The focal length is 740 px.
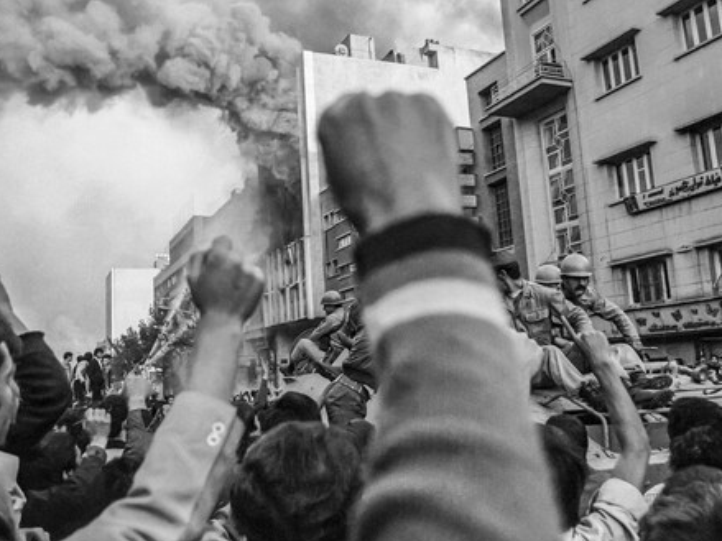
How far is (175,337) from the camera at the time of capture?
3807 millimetres

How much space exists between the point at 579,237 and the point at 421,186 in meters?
25.3

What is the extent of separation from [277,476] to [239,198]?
2812 millimetres

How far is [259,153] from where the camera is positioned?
11158mm

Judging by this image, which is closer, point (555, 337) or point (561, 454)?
point (561, 454)

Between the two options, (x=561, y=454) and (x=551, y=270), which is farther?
(x=551, y=270)

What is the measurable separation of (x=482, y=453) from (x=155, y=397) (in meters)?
13.4

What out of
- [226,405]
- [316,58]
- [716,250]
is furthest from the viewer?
[316,58]

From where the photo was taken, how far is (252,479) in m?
1.75

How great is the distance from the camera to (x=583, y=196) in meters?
24.2

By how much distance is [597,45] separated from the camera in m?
23.7

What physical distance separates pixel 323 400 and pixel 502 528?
20.1ft

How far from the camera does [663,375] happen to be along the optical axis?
22.2 ft

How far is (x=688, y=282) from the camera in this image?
20.0m

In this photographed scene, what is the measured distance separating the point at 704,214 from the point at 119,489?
19.5 metres

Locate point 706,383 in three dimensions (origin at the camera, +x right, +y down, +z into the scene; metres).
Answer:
(3.81, 1.25, 8.08)

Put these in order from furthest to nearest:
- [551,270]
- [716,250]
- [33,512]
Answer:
1. [716,250]
2. [551,270]
3. [33,512]

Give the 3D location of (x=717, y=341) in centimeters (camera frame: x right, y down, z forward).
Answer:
(907, 180, 1857)

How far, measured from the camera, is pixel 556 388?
482cm

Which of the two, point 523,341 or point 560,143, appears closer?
point 523,341

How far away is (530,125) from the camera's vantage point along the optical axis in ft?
89.8

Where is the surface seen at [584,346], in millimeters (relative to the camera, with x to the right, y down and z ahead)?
(719, 243, 2362)

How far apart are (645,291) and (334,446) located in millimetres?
21741
